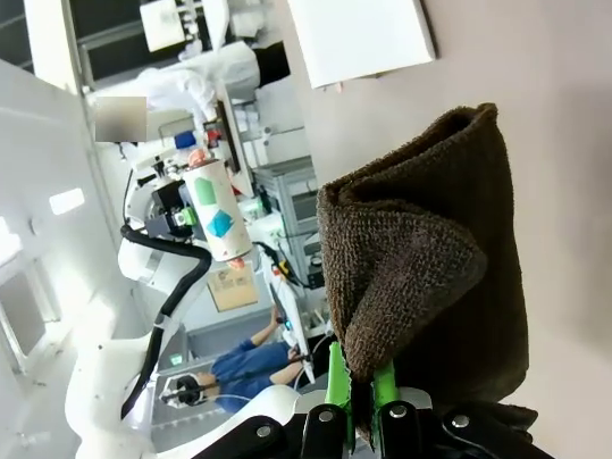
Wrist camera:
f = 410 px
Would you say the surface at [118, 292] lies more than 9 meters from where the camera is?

No.

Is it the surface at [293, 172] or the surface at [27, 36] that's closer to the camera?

The surface at [293, 172].

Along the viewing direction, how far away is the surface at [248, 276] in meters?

Approx. 3.00 meters.

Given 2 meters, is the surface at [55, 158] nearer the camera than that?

No.

